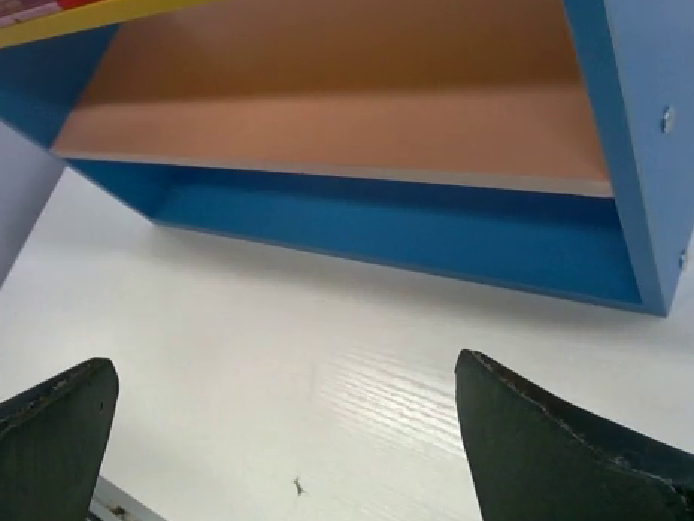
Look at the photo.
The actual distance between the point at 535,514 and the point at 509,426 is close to 1.7cm.
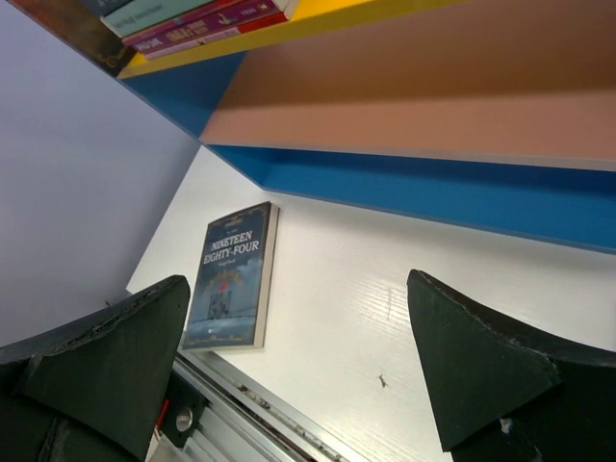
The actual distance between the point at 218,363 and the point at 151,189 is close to 42.7cm.
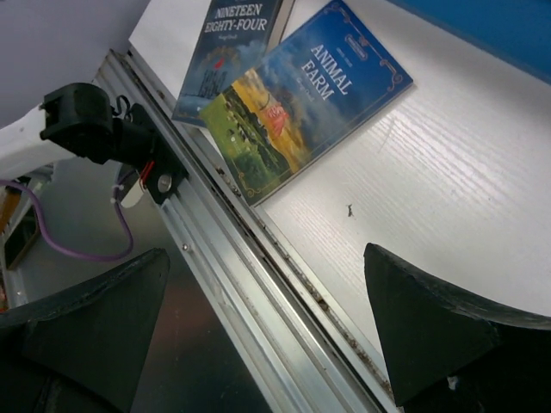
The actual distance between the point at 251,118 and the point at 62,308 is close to 33.7cm.
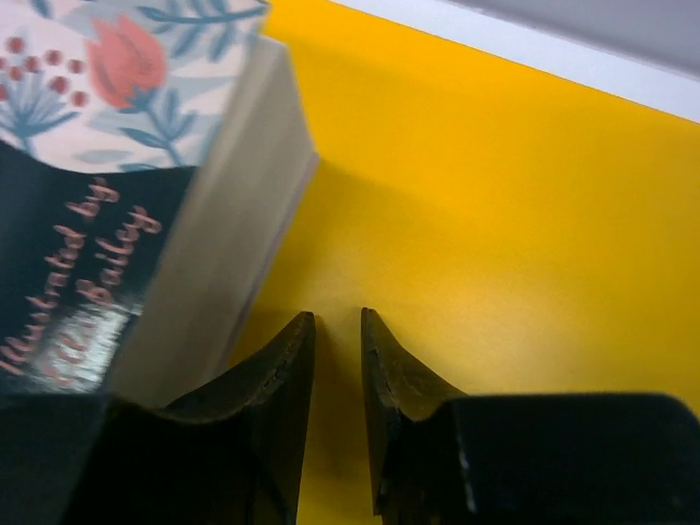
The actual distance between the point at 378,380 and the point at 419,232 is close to 7.7cm.
